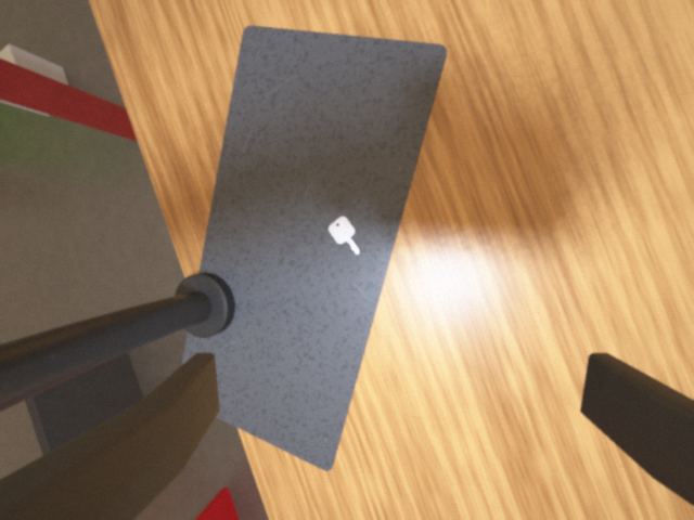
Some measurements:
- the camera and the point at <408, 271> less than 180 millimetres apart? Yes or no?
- No.
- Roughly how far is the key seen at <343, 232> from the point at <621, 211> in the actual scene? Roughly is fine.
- 283 millimetres.
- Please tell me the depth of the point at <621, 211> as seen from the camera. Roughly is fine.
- 306 millimetres.
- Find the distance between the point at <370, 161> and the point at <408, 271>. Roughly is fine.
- 136 millimetres.
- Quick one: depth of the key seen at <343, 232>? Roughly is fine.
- 383 millimetres.
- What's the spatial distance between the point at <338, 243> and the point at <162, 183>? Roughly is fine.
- 288 millimetres.
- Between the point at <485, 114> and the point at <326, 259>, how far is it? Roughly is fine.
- 239 millimetres.
